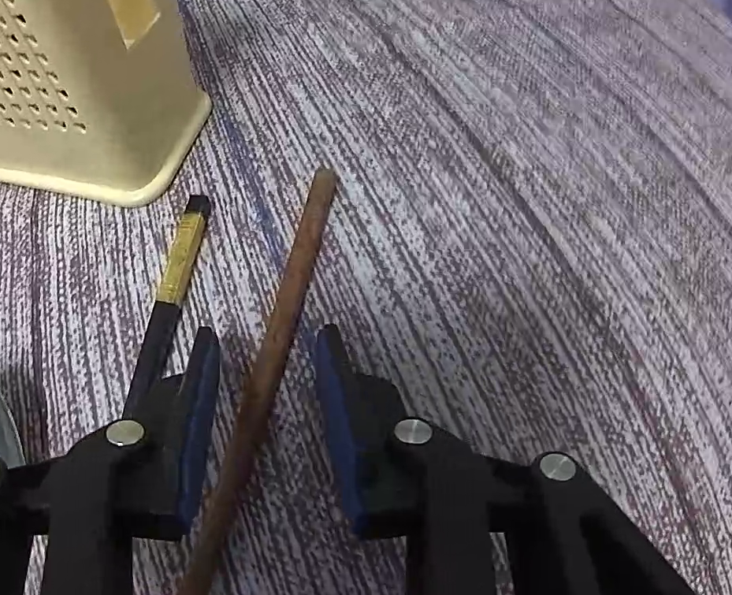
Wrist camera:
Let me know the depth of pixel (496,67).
19.4 centimetres.
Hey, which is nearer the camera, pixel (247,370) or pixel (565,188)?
Pixel (247,370).
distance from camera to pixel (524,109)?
18.2 centimetres.
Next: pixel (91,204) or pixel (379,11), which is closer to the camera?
Pixel (91,204).
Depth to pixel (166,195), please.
15.9 centimetres.
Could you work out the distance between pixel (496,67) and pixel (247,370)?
16.4 centimetres.
